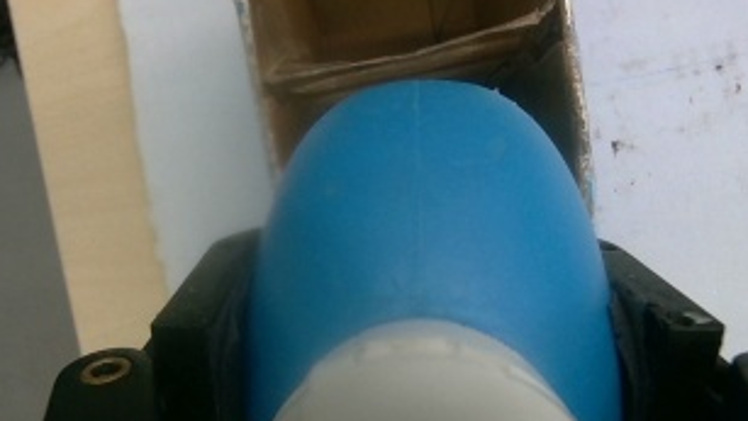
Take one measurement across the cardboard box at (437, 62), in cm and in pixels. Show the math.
Physical size ≈ 10.6 cm
Edge pixels: (249, 62), (573, 62)
Size in pixels = 573 - 249 = 324 px
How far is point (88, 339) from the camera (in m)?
0.390
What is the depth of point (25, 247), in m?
1.069
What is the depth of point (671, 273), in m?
0.331
